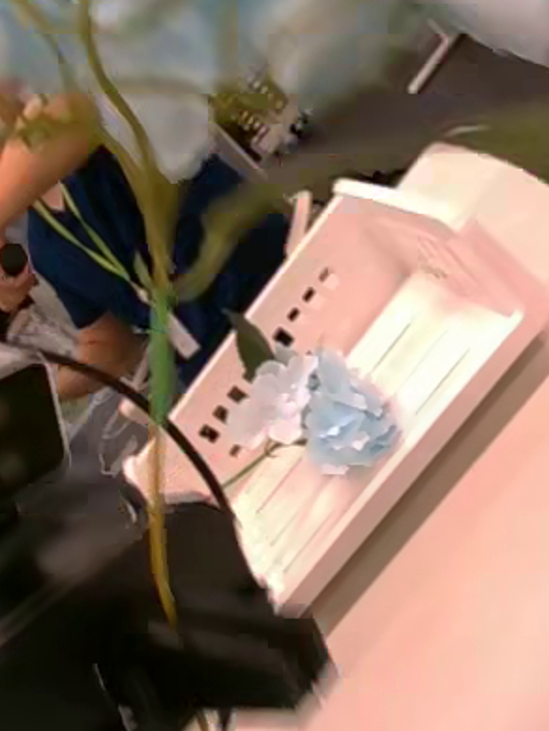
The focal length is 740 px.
Give the depth of the spot at pixel (383, 237) relative to the camera. Answer in centimeters. Answer in JSON. -> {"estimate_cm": 73.4}
How far from the camera would you say the blue flower near (330, 409) is in centimeters? Answer in JSON. -> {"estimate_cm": 58.3}
How far back from the lens is the spot at pixel (416, 720) in centimeters? Answer in JSON. -> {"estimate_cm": 43.0}
Check whether the distance from the camera to the spot at pixel (441, 641) exceeds 80 centimeters. Answer in JSON. -> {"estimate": false}
How far is the spot at pixel (497, 625) from me, looking through this camera in centimeters? Answer in JSON. -> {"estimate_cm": 42.6}
which one closer to camera, the spot at pixel (516, 291) or the spot at pixel (459, 323)? Answer in JSON. -> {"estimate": "spot at pixel (516, 291)"}
What's the distance from my viewpoint to the spot at pixel (62, 670) in centimeters? Answer in JSON. -> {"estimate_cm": 19.8}
